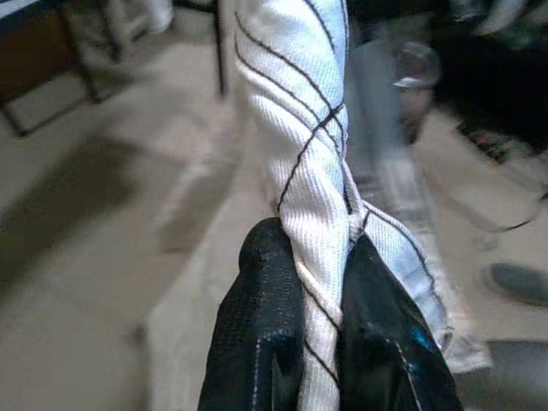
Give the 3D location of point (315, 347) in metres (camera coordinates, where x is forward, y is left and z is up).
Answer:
(0.064, -0.008, -0.026)

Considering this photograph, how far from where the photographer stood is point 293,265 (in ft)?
0.222

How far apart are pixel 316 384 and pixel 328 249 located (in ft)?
0.080

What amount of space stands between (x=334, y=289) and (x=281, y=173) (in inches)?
1.02

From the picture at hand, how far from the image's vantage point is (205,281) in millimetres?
940

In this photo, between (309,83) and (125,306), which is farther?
(125,306)

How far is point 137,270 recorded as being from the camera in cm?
94.5

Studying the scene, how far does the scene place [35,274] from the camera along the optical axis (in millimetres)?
926

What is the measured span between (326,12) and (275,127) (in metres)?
0.029

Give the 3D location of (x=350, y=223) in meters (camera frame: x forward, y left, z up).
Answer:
(0.072, -0.016, -0.004)

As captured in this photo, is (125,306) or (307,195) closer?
(307,195)

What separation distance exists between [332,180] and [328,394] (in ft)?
0.131

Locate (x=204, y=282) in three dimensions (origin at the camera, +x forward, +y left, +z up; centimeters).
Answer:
(93.8, 18.7, -20.7)

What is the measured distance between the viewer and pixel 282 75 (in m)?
0.076

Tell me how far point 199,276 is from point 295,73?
92.2 centimetres

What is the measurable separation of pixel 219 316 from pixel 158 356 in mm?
885

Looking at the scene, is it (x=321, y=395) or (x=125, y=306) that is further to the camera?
(x=125, y=306)

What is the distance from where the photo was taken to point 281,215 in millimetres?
74

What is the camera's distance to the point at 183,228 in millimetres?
1023

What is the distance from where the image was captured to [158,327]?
0.871 metres

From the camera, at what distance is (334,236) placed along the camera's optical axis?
68 millimetres
